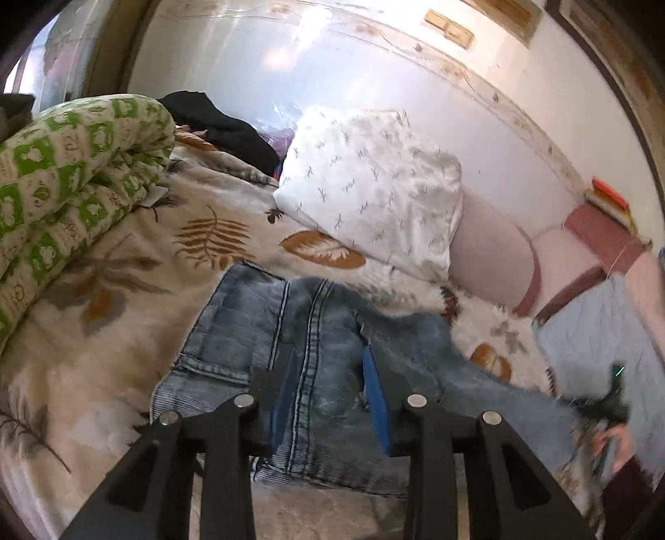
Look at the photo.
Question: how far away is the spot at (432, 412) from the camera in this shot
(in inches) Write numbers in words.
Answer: Three inches.

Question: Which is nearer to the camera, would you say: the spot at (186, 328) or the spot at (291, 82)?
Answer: The spot at (186, 328).

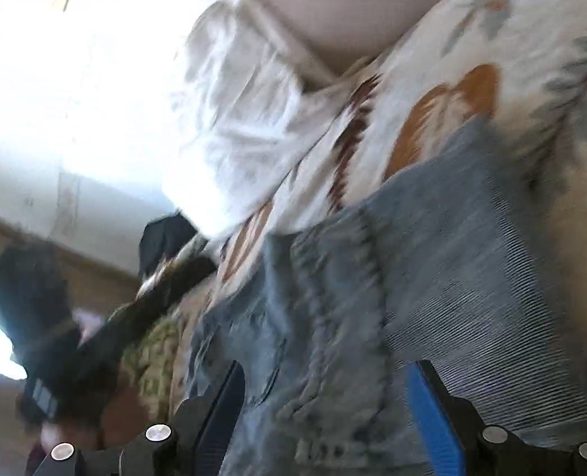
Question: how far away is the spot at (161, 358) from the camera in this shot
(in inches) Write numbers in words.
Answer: Twenty-five inches.

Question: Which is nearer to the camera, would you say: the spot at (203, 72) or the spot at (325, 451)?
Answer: The spot at (325, 451).

